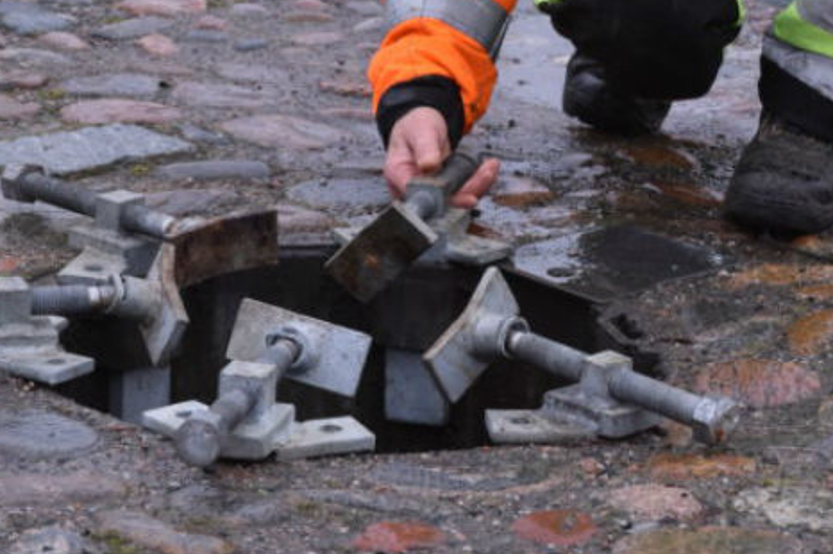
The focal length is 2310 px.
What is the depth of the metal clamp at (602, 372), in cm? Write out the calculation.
Endpoints: (472, 291), (724, 435)
Actual size ≈ 35.6 cm
Size in the image = √((724 − 472)² + (435 − 291)²) = 290 px
Distance from the camera = focal length × actual size / size in the image = 2310 × 35.6 / 290 = 283.6 cm
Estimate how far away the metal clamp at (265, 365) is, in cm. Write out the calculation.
Endpoints: (144, 426), (367, 428)
Actual size ≈ 27.0 cm
Size in the image = √((367 − 144)² + (428 − 426)²) = 223 px
Distance from the camera = focal length × actual size / size in the image = 2310 × 27.0 / 223 = 279.7 cm
